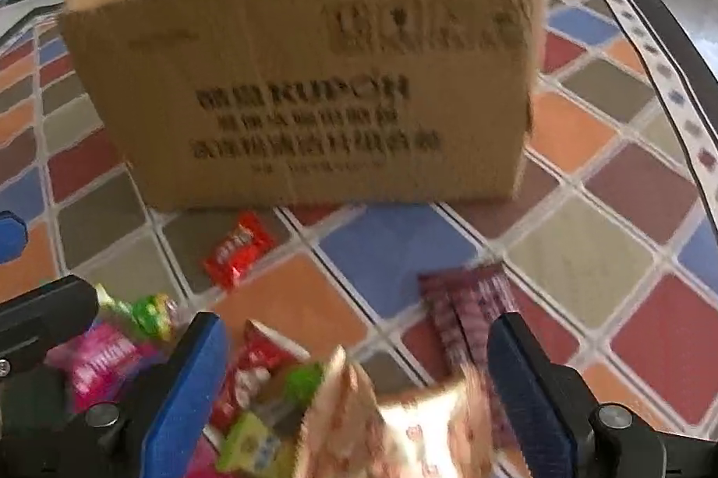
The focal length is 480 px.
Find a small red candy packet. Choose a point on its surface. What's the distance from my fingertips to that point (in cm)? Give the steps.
Where the fingertips would meet: pixel (361, 322), depth ~ 12.9 cm
Small red candy packet: pixel (249, 242), depth ~ 25.8 cm
Forward = object depth - fingertip depth = 25.8 - 12.9 = 12.9 cm
Right of the fingertips ~ -6.0 cm
Down from the fingertips ~ -0.8 cm
Total distance = sqrt(forward**2 + right**2 + down**2) = sqrt(12.9**2 + (-6.0)**2 + (-0.8)**2) = 14.2 cm
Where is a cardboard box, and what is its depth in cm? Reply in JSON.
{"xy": [348, 45], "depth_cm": 19.9}
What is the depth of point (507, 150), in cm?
24.1
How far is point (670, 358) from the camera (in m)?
0.194
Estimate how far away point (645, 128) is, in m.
0.306
